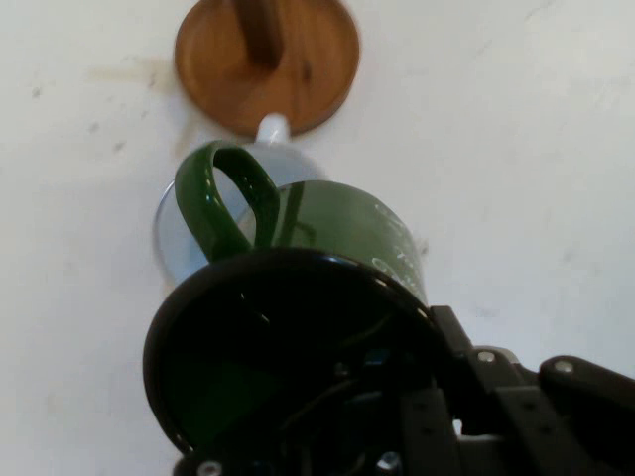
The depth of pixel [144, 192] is 45.9 cm.
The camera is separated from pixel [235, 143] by 47.1 cm.
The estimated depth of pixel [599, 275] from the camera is 41.0 cm.
